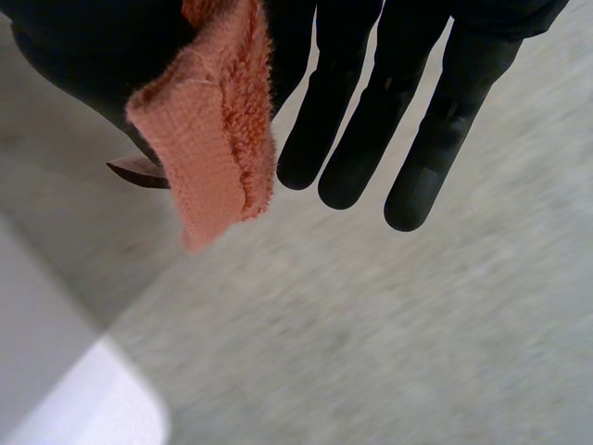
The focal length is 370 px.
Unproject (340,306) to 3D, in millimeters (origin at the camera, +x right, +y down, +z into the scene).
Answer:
(71, 131, 553)

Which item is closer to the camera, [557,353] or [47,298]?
[47,298]

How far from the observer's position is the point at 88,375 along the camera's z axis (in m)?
0.444

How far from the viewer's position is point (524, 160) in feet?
1.810

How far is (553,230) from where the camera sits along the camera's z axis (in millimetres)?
574

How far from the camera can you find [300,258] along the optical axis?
1.755ft

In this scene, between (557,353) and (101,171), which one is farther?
(557,353)

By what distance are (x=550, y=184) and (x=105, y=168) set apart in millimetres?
657

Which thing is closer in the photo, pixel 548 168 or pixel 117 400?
pixel 117 400

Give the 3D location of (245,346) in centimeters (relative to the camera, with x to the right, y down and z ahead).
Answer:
(-7.2, 19.0, 54.6)

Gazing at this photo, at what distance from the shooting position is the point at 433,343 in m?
0.579

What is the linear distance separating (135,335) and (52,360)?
12.5 cm

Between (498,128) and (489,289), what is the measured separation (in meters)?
0.250

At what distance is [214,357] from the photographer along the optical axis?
0.543 metres

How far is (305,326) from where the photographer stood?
1.809 ft

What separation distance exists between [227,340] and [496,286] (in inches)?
16.84

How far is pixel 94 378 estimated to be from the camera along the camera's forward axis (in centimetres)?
45.0

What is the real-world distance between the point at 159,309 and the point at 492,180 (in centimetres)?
52.9

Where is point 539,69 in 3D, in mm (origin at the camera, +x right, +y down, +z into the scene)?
(364, -221, 534)

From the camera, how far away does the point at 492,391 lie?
0.603 m

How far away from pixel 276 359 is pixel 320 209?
0.776ft
